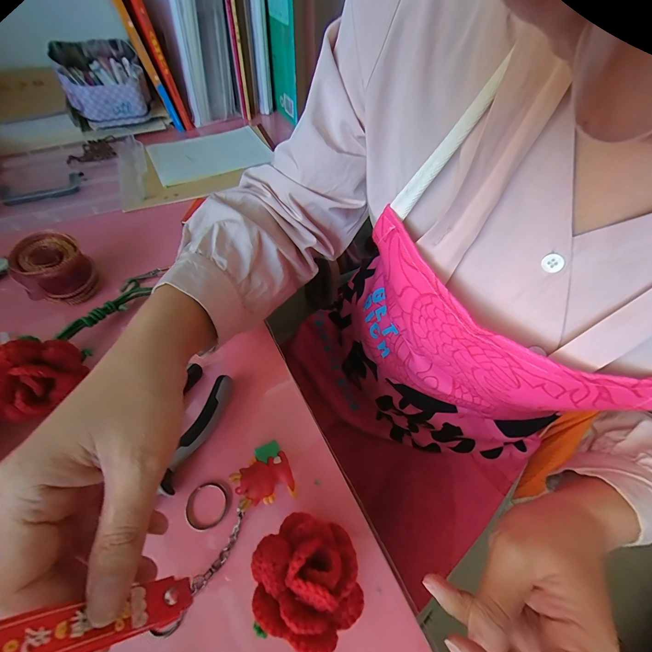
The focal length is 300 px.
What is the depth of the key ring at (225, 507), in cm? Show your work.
Opposite edges: (207, 482), (207, 530)
Real size ≈ 3.6 cm
Size in the image = 530 - 482 = 48 px
Depth = focal length · real size / size in the image = 300 · 3.6 / 48 = 22.5 cm
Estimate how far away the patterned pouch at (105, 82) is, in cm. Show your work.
Opposite edges: (49, 42), (148, 112)
Real size ≈ 21.5 cm
Size in the image = √((148 - 49)² + (112 - 42)²) = 121 px
Depth = focal length · real size / size in the image = 300 · 21.5 / 121 = 53.3 cm
